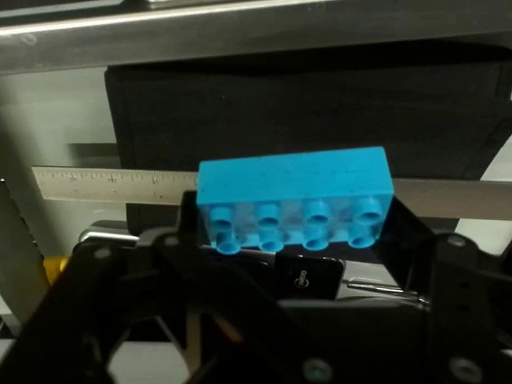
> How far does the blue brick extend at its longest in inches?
Estimated 2.6 in.
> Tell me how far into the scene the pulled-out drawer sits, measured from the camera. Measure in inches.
About 7.0 in from the camera.
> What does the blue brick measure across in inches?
My estimate is 1.4 in.
